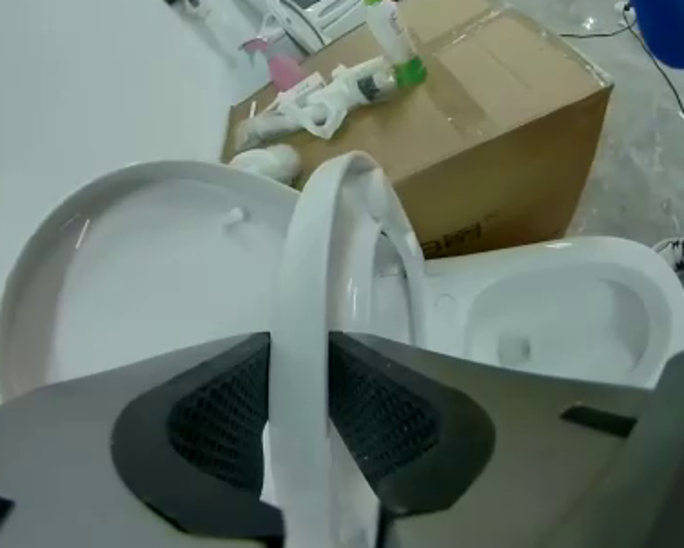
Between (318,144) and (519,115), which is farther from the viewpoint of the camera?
(318,144)

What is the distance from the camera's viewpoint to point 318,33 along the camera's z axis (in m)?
0.794

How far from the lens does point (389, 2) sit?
12.49 inches

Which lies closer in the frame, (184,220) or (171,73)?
(184,220)

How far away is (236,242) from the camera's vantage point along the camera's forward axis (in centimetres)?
32.0

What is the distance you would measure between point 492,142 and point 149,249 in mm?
475

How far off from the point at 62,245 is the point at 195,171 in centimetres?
15.0

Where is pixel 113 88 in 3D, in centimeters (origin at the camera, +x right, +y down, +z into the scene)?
(-56.5, -43.7, 42.6)

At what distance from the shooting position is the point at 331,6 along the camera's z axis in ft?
3.855

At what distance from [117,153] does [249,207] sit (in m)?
0.438

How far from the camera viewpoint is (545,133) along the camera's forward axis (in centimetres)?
34.6

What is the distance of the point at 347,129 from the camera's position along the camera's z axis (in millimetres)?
527

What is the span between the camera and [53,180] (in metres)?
0.321

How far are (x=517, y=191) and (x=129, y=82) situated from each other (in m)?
0.948

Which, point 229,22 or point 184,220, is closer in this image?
point 184,220

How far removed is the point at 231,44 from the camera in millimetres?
903

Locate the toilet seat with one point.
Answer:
[322, 229]

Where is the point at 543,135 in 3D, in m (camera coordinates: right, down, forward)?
(0.322, -0.192, 0.350)
